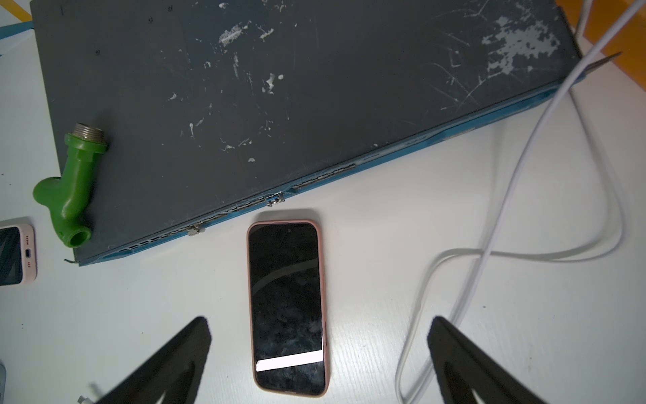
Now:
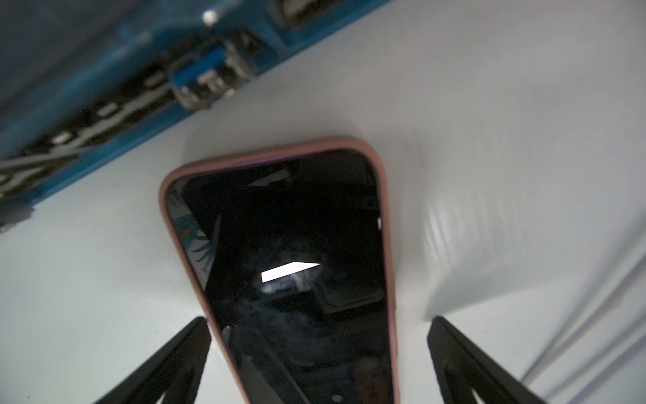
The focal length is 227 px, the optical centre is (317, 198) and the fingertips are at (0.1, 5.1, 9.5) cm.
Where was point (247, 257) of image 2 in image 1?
[270, 258]
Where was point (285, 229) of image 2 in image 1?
[286, 247]
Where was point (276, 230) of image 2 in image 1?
[283, 247]
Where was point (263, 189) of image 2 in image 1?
[280, 232]
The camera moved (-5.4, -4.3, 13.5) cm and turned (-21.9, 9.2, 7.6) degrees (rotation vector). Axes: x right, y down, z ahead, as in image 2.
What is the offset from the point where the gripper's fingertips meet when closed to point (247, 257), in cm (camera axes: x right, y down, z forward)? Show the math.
Match in image 1: (270, 258)
Lens distortion: small, but non-square pixels can throw off triangulation
Estimated depth ≈ 8.5 cm
Right of the camera ≈ -2.6 cm
Down from the camera ≈ 2.0 cm
From the fingertips = (right, down, depth) − fingertips = (-2.6, 2.0, 8.5) − (0.1, 5.1, 9.5) = (-2.7, -3.1, -1.0) cm
Between the fingers? no
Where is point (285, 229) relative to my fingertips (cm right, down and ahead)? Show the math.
Match in image 1: (286, 247)
Lens distortion: small, but non-square pixels can throw off triangulation
Estimated depth ≈ 8.1 cm
Right of the camera = (x − centre x) × depth / focal length = (285 − 317) × 8.1 / 227 = -1.1 cm
Down from the camera = (y − centre y) × depth / focal length = (229 − 198) × 8.1 / 227 = 1.1 cm
From the fingertips = (right, down, depth) − fingertips = (-1.1, 1.1, 8.1) − (0.1, 5.1, 9.5) = (-1.2, -4.0, -1.4) cm
Between the fingers? no
